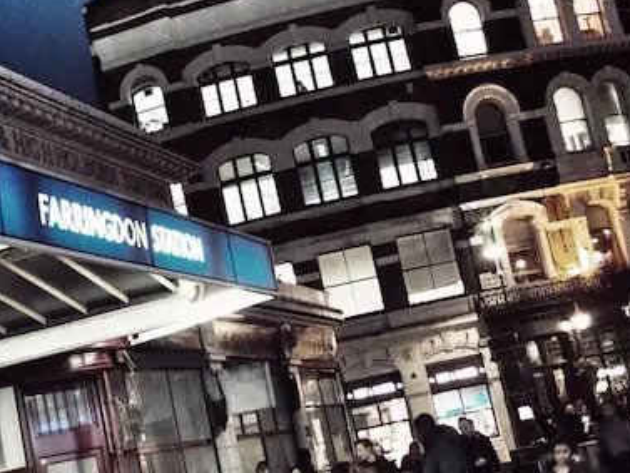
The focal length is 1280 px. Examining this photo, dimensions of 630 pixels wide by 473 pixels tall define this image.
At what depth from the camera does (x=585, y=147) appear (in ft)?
138

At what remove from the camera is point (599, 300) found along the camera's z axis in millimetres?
41403

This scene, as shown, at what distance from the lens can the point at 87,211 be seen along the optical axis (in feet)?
42.1

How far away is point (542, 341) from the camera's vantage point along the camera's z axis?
41.1m

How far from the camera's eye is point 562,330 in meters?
41.0

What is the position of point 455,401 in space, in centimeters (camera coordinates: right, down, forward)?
(437, 517, 4045)

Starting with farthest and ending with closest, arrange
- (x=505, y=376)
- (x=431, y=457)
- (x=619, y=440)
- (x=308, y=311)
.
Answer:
(x=505, y=376)
(x=308, y=311)
(x=619, y=440)
(x=431, y=457)

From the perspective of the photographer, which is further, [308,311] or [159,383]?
[308,311]

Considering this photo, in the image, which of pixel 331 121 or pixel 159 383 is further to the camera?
pixel 331 121

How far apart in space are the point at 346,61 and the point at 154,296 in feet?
83.6

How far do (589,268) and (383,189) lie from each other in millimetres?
7011

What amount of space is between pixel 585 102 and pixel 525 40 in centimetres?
283

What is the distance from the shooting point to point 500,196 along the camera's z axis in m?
40.8

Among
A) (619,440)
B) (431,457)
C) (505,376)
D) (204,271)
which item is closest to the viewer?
(431,457)

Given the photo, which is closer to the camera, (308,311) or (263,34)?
(308,311)

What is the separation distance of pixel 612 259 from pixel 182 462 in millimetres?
22770

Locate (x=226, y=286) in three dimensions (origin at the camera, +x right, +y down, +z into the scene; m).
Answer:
(-1.16, 0.66, 16.75)

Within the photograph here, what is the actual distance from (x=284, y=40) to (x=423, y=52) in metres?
4.47

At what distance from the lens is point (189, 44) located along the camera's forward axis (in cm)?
4101

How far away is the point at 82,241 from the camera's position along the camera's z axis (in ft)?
41.1

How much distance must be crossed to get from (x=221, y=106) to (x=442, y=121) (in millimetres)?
7073

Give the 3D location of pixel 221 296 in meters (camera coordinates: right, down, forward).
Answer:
(-1.27, 0.82, 17.33)

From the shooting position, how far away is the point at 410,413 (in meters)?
40.3
